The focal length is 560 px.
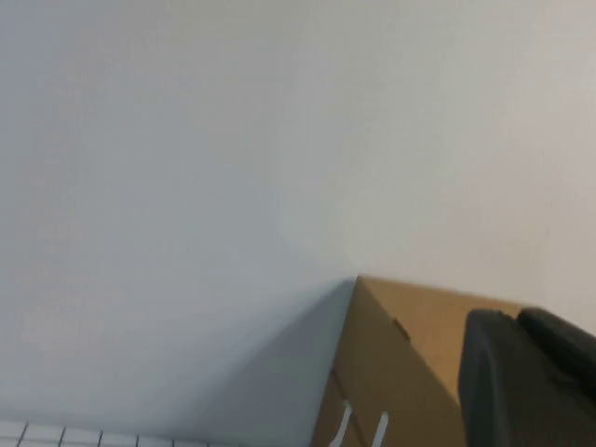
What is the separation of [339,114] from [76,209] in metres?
0.283

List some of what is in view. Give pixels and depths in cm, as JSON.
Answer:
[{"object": "plain pale wall", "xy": [234, 140], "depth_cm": 57.1}]

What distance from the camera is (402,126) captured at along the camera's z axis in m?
0.590

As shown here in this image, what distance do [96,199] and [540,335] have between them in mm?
533

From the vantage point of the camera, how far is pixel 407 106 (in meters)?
0.583

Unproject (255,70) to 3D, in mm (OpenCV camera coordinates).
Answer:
(-35, -156, 550)

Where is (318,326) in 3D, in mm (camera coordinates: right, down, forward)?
(32, 113, 669)

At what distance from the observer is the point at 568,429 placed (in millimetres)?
73

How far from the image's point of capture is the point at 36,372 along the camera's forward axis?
637 mm

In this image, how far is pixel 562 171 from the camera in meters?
0.634

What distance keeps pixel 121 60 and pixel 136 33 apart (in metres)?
0.029

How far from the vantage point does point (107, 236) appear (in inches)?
23.20

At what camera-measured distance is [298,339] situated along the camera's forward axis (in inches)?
26.47

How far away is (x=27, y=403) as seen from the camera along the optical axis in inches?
25.72

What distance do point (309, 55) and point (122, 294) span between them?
12.60 inches
